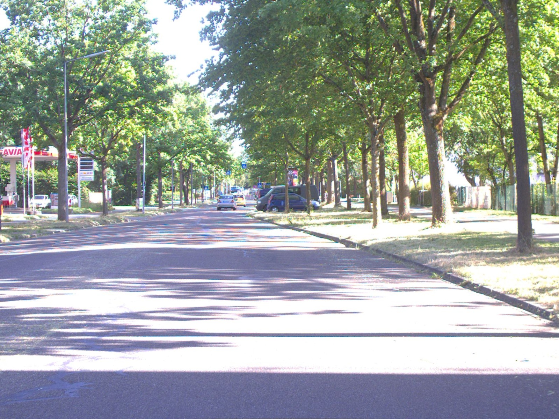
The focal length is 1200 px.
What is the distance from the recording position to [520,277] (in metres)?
19.1

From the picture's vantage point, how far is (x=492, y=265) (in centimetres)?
2147

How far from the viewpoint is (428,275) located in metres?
21.5

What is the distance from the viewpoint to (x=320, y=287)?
18834mm

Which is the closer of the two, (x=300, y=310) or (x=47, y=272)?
(x=300, y=310)

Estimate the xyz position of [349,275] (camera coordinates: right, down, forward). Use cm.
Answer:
(125, 116, 2131)

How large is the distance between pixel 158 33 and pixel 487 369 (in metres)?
55.7

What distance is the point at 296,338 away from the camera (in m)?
12.4

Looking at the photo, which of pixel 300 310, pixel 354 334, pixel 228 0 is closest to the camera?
pixel 354 334

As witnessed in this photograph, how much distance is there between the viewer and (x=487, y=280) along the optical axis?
19087 millimetres

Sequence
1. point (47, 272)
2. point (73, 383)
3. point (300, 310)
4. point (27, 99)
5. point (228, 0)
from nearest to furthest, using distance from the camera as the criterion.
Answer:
point (73, 383) → point (300, 310) → point (47, 272) → point (228, 0) → point (27, 99)

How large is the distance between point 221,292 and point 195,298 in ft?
3.69

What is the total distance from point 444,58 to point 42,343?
2471 cm

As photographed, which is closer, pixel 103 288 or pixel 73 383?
pixel 73 383

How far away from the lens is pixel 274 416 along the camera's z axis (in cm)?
809

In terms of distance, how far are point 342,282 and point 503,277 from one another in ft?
8.69

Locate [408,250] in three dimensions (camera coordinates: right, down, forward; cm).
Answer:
(304, 95, 2825)

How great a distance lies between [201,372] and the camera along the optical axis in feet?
33.1

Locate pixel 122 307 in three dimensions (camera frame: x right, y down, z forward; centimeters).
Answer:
(-205, 128, 1566)

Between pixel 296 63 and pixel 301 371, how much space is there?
29.1 m

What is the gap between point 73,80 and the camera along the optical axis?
2425 inches

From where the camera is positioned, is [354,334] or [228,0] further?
[228,0]

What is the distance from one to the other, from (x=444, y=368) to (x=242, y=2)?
28546 millimetres
